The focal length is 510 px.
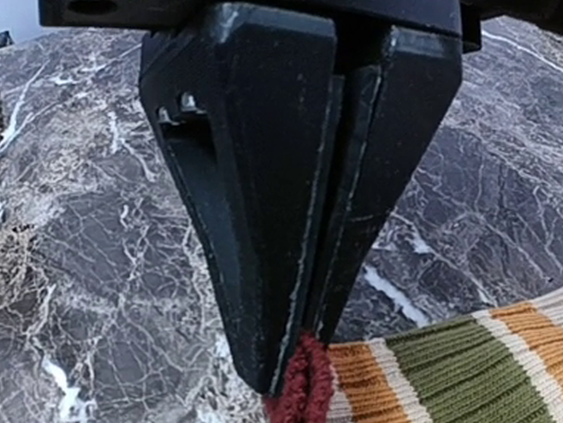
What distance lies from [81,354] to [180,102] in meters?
0.100

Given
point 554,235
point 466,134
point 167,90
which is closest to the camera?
point 167,90

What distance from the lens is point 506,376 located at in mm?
129

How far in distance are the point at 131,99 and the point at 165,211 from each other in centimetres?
11.6

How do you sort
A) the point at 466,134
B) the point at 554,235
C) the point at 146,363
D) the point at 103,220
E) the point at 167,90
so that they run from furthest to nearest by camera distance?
1. the point at 466,134
2. the point at 103,220
3. the point at 554,235
4. the point at 146,363
5. the point at 167,90

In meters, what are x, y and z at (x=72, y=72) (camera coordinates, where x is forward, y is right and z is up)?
(0.336, -0.150, 0.101)

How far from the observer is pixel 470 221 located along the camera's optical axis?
19.5 centimetres

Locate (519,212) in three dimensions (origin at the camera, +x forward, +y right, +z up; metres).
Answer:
(0.198, 0.100, 0.000)

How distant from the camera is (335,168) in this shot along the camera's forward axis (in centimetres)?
9.2

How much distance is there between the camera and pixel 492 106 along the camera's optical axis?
267 mm

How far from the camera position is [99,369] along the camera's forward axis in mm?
151

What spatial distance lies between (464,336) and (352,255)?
70mm

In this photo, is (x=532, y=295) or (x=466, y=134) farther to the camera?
(x=466, y=134)

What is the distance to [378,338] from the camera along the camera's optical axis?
6.15 inches

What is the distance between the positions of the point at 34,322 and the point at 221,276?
0.324ft

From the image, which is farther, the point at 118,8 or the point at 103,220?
the point at 103,220

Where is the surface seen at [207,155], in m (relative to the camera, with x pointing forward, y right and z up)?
(0.119, -0.018, 0.013)

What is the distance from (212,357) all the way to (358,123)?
97mm

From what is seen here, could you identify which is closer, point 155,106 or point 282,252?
point 282,252

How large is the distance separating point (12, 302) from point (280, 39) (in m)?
0.157

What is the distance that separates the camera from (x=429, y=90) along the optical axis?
8.9cm

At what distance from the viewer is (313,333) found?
3.94 inches

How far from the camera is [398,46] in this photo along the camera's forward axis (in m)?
0.083
